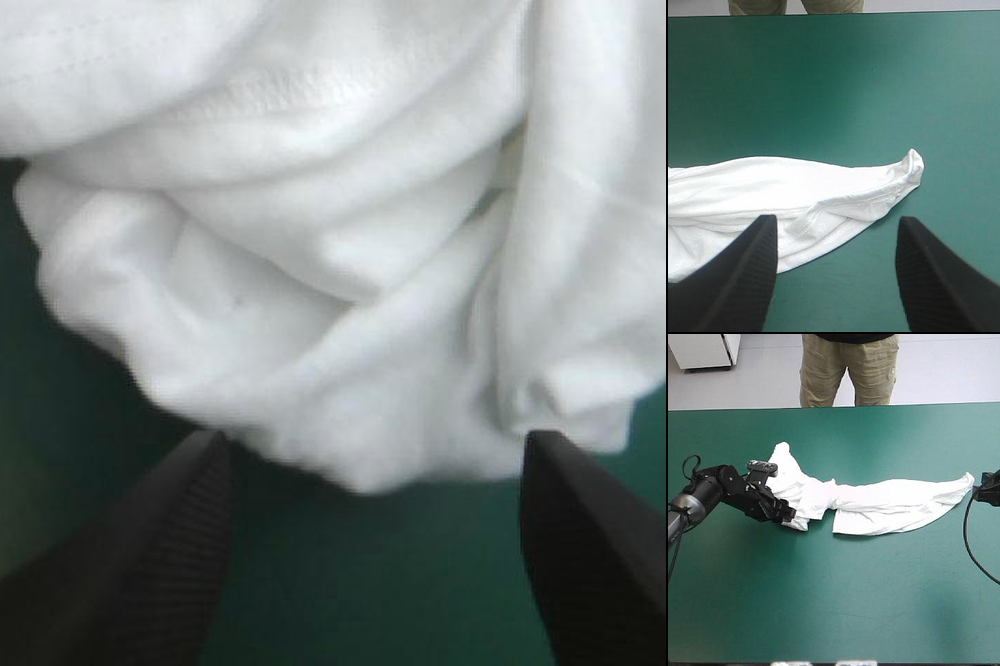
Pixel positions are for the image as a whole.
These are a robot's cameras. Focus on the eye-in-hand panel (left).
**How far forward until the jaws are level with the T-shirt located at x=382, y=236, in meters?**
Roughly 0.04 m.

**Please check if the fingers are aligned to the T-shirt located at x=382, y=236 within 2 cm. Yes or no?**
No.

